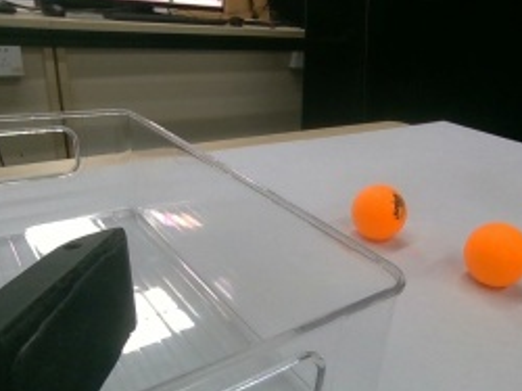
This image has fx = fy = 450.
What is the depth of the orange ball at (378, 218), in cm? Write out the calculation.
True size ≈ 4.2 cm
Edge pixels: (378, 185), (378, 243)
Apparent size = 243 - 185 = 58 px
Distance = focal length · true size / apparent size = 450 · 4.2 / 58 = 32.6 cm
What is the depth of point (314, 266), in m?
0.17
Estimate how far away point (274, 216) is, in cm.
18.7
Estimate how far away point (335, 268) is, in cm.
16.3
